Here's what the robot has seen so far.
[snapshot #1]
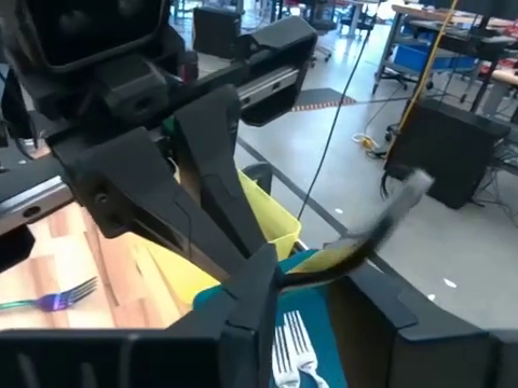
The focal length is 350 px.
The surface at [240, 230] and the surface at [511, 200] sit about 9.4 feet from each other.
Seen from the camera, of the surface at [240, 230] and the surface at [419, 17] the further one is the surface at [419, 17].
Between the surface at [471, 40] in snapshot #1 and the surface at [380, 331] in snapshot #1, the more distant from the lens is the surface at [471, 40] in snapshot #1.
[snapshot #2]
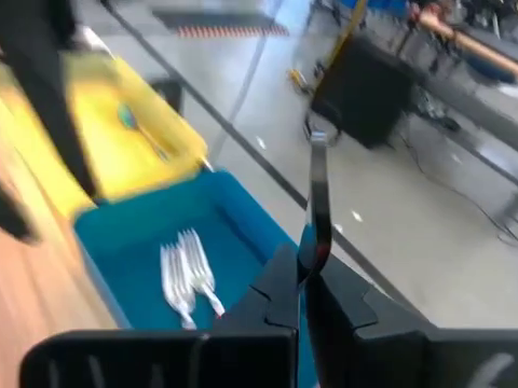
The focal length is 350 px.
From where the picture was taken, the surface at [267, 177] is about 6.2 feet away.
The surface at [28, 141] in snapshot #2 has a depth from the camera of 1.5 feet.
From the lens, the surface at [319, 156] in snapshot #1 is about 8.7 feet away.
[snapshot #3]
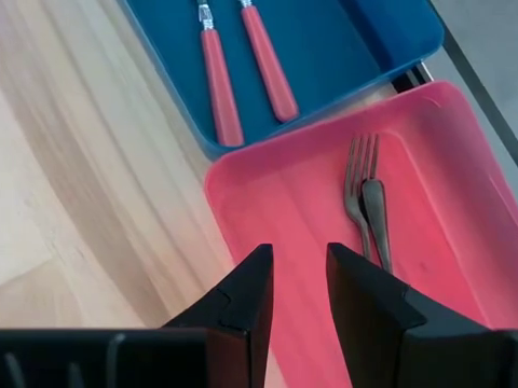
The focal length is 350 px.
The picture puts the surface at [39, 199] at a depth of 0.8 feet.
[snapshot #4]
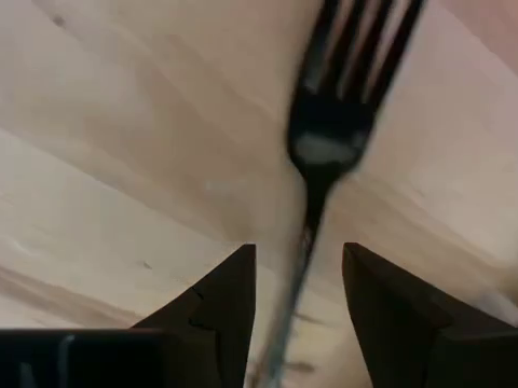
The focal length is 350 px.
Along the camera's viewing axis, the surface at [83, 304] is 0.4 feet out.
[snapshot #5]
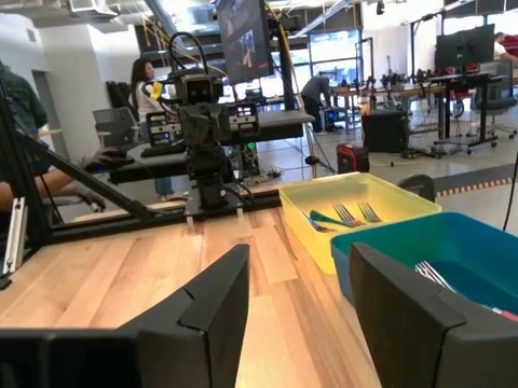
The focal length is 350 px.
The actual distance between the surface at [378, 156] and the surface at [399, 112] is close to 2.0 feet.
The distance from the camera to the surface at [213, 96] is 2.0 feet.
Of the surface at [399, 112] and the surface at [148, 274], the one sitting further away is the surface at [399, 112].
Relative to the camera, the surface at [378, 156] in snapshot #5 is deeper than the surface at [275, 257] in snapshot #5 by 13.0 feet.
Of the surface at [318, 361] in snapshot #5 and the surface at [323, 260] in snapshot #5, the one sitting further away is the surface at [323, 260] in snapshot #5.
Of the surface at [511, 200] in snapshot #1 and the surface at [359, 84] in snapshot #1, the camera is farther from the surface at [359, 84] in snapshot #1.
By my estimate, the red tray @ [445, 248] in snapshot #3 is 0.9 feet from the camera.
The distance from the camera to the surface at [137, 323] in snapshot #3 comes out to 0.8 feet.
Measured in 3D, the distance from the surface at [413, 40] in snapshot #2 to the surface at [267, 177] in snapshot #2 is 5.4 feet.
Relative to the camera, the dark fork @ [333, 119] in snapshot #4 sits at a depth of 0.3 feet.
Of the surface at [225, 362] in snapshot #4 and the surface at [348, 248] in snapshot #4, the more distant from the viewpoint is the surface at [348, 248] in snapshot #4.
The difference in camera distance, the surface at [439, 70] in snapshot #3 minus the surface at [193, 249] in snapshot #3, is 3.5 feet.
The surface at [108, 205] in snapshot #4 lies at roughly 0.3 feet from the camera.
